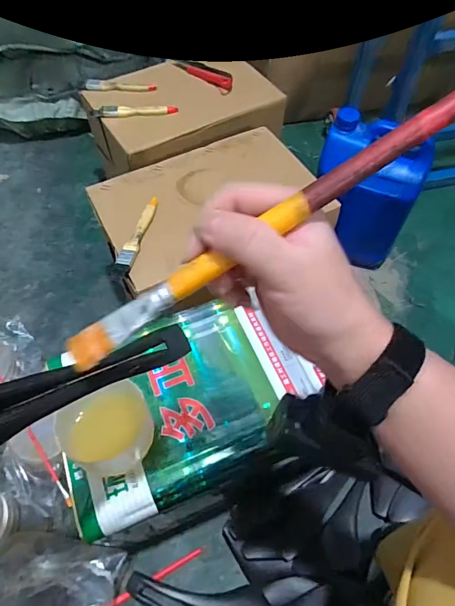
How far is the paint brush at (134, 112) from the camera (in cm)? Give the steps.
Edge pixels: (91, 112), (178, 112)
Physical size across the view ≈ 17.0 cm
Size in pixels = 178 − 91 = 87 px
Focal length ≈ 400 px
Distance from the camera = focal length × physical size / size in pixels = 400 × 17.0 / 87 = 78.2 cm
